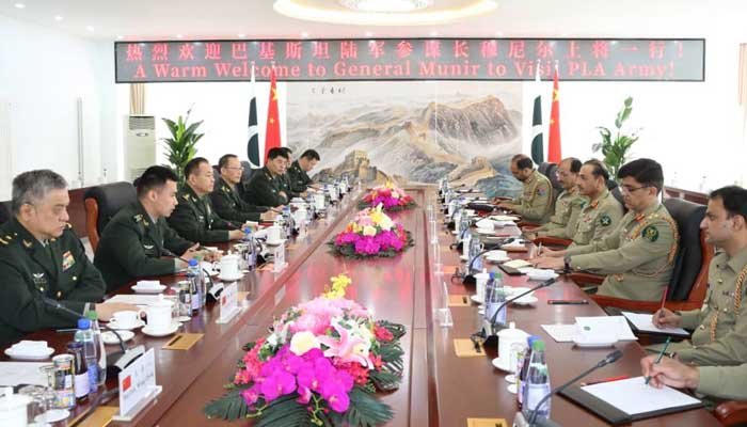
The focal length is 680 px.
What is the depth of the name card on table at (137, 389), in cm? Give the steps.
Opposite edges: (153, 348), (115, 420)
Physical span ≈ 18.4 cm
Span in pixels = √((153 - 115)² + (420 - 348)²) = 81 px
Depth = focal length × physical span / span in pixels = 680 × 18.4 / 81 = 154.5 cm
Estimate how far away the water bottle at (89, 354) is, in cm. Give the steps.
Opposite edges: (85, 317), (89, 393)
Physical span ≈ 18.4 cm
Span in pixels = √((89 - 85)² + (393 - 317)²) = 76 px
Depth = focal length × physical span / span in pixels = 680 × 18.4 / 76 = 164.6 cm
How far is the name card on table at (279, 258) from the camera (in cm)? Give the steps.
Opposite edges: (280, 241), (279, 272)
Physical span ≈ 14.0 cm
Span in pixels = √((280 - 279)² + (272 - 241)²) = 31 px
Depth = focal length × physical span / span in pixels = 680 × 14.0 / 31 = 307.1 cm
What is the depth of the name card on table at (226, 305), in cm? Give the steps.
Opposite edges: (230, 282), (227, 323)
Physical span ≈ 13.6 cm
Span in pixels = √((230 - 227)² + (323 - 282)²) = 41 px
Depth = focal length × physical span / span in pixels = 680 × 13.6 / 41 = 225.6 cm
